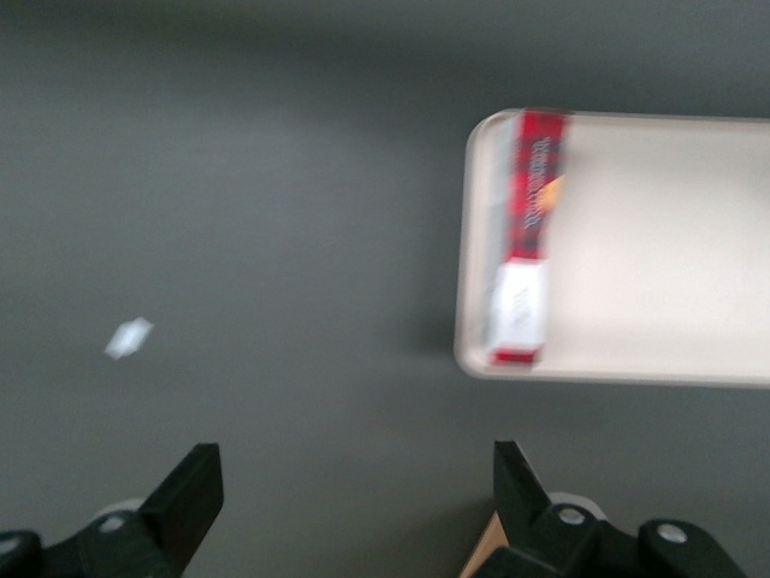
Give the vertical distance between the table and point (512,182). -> 9.5 cm
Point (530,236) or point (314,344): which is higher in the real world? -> point (530,236)
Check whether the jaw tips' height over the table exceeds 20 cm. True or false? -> true
